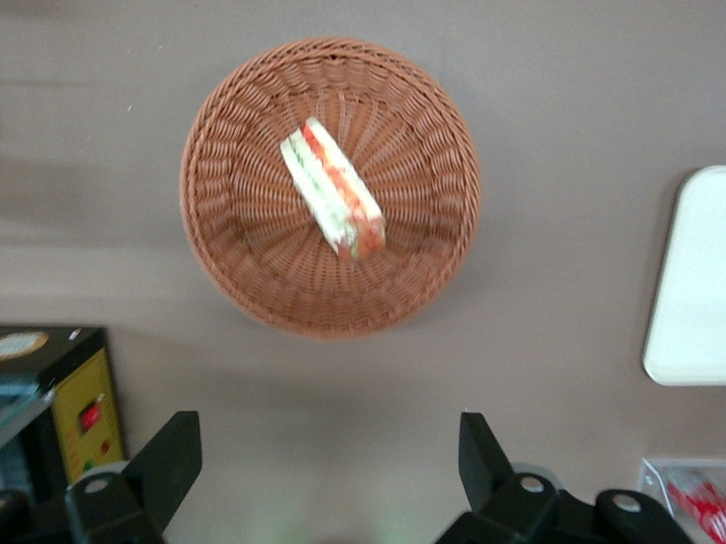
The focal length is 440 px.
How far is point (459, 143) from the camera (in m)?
0.42
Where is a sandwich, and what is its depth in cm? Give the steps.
Position in the image: (332, 188)
Opposite edges: (308, 205), (357, 176)
Apparent size = sqrt((357 - 308)**2 + (205 - 176)**2) = 57 px
True size ~ 5.3 cm
Depth = focal length * true size / apparent size = 440 * 5.3 / 57 = 40.9 cm
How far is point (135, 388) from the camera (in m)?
0.55
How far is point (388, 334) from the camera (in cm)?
53.5
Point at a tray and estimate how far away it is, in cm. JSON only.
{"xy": [691, 285], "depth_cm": 51.9}
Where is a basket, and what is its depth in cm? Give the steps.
Position in the image: (228, 244)
Opposite edges: (180, 188), (480, 188)
Apparent size = 480 - 180 = 300 px
True size ~ 29.1 cm
Depth = focal length * true size / apparent size = 440 * 29.1 / 300 = 42.7 cm
